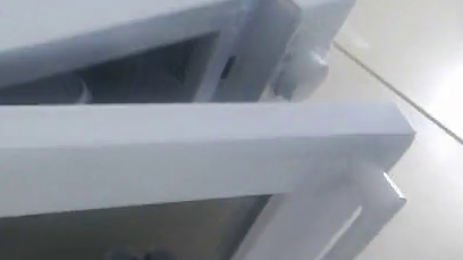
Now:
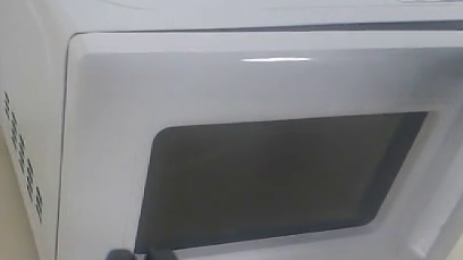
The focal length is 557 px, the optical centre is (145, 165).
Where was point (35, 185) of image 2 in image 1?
out of view
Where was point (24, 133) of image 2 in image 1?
out of view
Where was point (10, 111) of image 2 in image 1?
out of view
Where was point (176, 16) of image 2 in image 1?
out of view
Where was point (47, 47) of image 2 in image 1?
out of view
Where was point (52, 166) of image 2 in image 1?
out of view
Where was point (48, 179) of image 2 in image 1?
out of view
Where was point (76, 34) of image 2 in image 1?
out of view
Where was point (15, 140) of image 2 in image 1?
out of view
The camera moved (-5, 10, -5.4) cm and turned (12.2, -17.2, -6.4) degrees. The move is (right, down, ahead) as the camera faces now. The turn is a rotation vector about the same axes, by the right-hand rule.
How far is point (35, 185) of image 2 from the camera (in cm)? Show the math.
Same point in image 1: out of view, so can't triangulate
Depth by eye ~ 47.9 cm
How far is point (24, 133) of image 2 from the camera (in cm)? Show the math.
Same point in image 1: out of view, so can't triangulate
Depth by eye ~ 50.0 cm
